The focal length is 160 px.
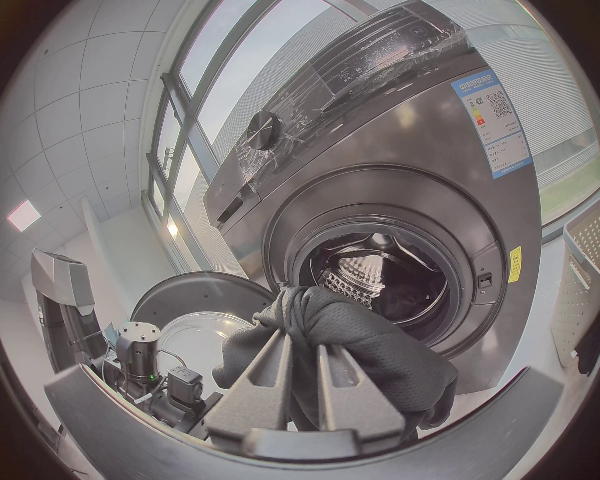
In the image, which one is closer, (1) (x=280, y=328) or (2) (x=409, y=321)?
(1) (x=280, y=328)

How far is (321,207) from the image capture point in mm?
241

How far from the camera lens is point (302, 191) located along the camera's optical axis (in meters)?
0.24

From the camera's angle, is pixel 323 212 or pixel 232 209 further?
pixel 232 209

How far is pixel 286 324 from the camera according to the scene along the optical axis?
7.7 centimetres

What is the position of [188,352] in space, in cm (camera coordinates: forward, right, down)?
(25.3, -23.2, 23.5)

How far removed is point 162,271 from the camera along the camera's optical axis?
2827mm

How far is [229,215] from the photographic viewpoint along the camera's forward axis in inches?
13.85

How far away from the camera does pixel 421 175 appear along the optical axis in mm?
148

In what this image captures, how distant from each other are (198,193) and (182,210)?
2.857ft

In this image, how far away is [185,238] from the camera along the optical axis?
2.29 meters

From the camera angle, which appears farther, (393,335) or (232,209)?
(232,209)

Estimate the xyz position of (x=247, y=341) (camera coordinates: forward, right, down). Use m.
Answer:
(0.084, -0.031, 0.061)

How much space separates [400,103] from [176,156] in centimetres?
240.4

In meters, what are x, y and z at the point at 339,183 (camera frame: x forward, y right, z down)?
(0.206, 0.052, -0.075)

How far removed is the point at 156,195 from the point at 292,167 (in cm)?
388.6

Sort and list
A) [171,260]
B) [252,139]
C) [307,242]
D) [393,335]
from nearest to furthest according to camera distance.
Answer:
[393,335]
[252,139]
[307,242]
[171,260]

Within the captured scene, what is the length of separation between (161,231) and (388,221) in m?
4.29

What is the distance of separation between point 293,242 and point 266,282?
6.48 inches

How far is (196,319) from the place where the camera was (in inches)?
11.53

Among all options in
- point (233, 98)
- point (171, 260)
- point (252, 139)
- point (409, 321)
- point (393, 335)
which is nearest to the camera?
point (393, 335)

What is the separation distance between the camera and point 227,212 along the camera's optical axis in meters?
0.35

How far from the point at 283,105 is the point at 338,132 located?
0.303ft
